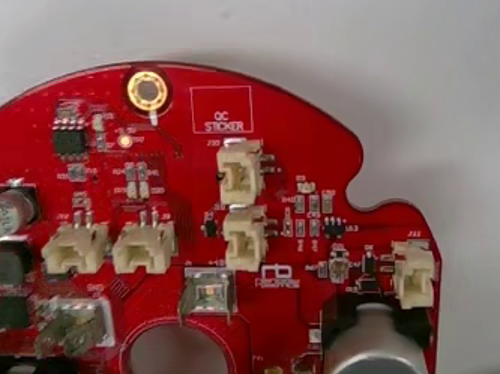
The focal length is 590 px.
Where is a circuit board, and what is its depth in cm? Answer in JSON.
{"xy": [240, 217], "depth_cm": 9.2}
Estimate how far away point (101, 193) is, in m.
0.093
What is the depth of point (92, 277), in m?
0.098
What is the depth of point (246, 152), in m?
0.089
